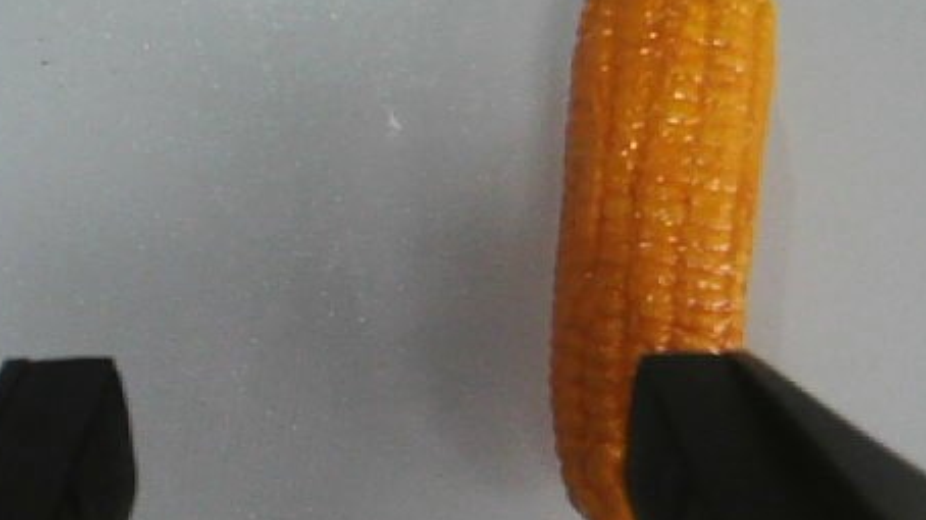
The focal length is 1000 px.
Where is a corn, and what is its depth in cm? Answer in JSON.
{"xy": [672, 78], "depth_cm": 21.6}
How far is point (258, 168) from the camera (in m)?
0.268
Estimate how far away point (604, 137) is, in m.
0.221
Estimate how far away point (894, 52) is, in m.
0.258
